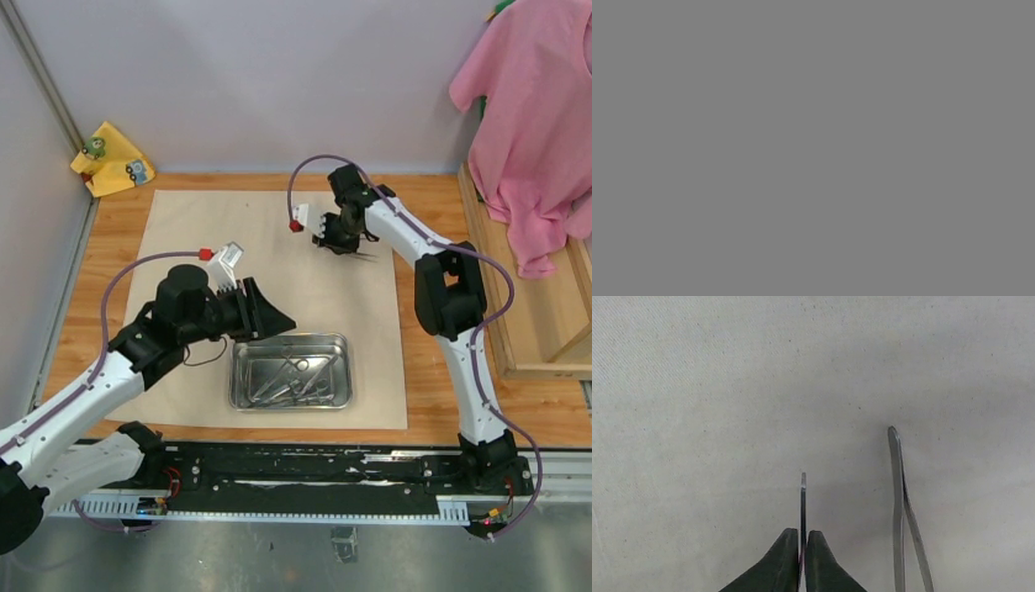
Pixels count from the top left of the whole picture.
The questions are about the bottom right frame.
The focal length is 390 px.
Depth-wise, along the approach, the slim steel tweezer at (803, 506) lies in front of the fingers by 0.015 meters.
